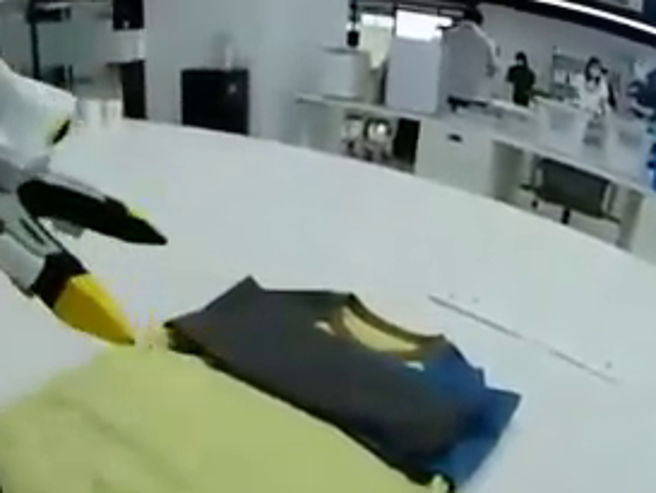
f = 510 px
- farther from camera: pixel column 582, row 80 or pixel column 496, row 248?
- pixel column 582, row 80
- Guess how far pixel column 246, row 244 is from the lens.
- ~0.75 m
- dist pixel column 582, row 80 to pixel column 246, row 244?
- ~5.90 m
